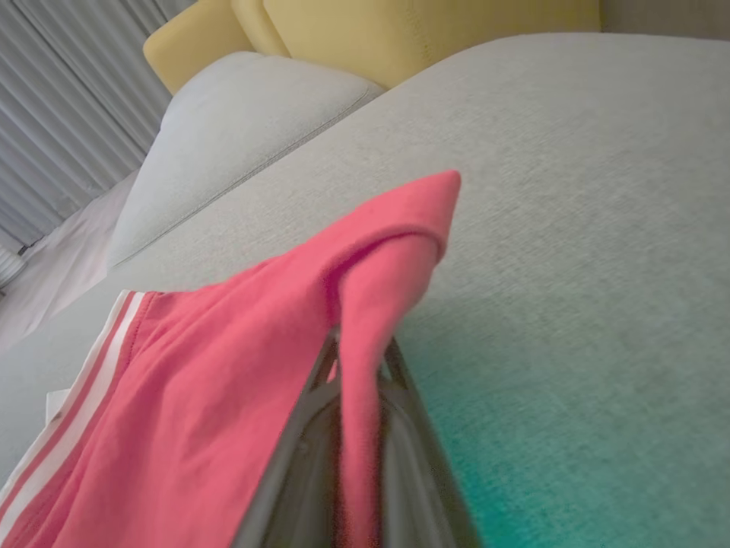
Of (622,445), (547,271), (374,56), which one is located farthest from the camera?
(374,56)

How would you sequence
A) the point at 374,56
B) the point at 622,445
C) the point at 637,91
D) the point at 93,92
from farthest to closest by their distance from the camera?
the point at 93,92, the point at 374,56, the point at 637,91, the point at 622,445

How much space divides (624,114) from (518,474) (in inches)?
7.93

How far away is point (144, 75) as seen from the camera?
10.036 ft

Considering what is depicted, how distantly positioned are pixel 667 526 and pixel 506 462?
4.3 cm

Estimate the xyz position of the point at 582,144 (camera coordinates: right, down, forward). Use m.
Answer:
(0.115, -0.068, 0.205)

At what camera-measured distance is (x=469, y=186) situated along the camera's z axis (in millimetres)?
217

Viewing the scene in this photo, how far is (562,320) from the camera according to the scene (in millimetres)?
143

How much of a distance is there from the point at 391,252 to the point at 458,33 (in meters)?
0.543

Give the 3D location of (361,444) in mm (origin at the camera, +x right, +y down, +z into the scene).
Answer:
(-1, 32, 67)

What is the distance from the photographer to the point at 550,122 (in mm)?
231

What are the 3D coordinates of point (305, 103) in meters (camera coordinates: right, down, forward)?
(-0.097, -0.273, 0.624)

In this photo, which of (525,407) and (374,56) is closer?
(525,407)

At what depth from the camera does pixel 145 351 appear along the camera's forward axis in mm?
174

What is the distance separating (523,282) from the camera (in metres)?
0.160

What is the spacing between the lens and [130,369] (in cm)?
16.9

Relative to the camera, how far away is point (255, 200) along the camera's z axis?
1.101 ft

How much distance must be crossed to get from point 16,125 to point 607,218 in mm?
4163

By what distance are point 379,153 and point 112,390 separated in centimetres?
23.1

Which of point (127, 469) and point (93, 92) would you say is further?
point (93, 92)

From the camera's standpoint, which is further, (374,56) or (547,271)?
(374,56)

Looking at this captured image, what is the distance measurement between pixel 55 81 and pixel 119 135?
54.8 cm

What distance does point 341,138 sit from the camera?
0.356m
